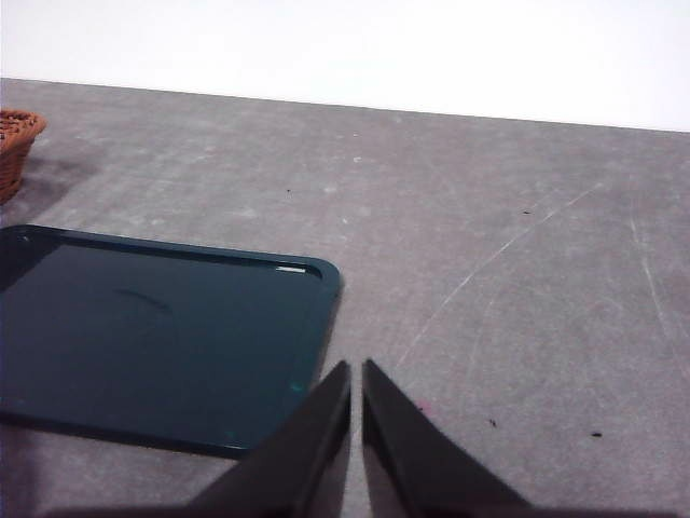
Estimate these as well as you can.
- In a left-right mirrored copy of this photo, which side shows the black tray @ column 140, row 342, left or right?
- right
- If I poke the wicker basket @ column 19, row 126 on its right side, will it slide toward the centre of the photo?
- no
